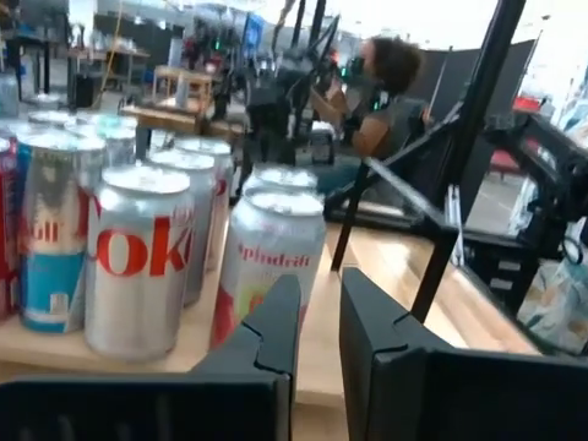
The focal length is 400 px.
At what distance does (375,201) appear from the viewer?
93.5 cm

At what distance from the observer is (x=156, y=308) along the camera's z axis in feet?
0.857

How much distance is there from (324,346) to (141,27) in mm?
5824

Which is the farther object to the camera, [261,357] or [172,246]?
[172,246]

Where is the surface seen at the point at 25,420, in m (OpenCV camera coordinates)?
(-0.024, 0.018, 0.034)

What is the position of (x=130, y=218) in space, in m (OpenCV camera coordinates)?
(-0.099, -0.001, 0.234)

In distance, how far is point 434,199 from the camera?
78.4cm

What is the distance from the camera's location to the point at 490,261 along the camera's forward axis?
2.705ft

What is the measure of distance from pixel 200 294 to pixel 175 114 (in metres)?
1.603

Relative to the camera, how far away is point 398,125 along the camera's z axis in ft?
7.223

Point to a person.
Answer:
(386, 85)

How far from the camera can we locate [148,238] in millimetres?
240

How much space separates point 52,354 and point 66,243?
0.078 metres

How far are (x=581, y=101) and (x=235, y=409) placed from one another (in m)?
2.913

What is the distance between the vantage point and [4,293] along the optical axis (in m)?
0.260

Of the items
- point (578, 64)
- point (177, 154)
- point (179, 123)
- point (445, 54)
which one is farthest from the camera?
point (445, 54)

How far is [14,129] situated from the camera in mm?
291

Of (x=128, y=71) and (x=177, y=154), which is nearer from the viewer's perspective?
(x=177, y=154)
